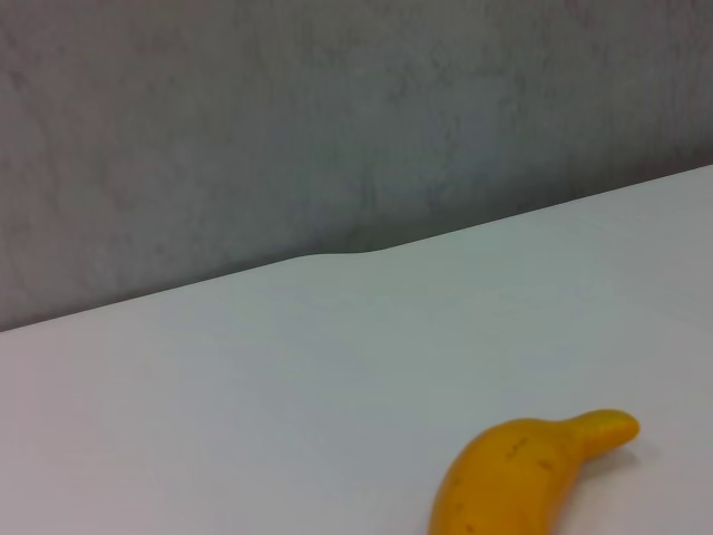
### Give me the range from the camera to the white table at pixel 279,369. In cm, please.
35.2 cm

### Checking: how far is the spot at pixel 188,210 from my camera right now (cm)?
43.3 cm

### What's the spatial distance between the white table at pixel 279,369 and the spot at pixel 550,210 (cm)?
23.1 cm

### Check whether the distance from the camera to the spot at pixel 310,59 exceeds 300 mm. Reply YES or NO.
YES

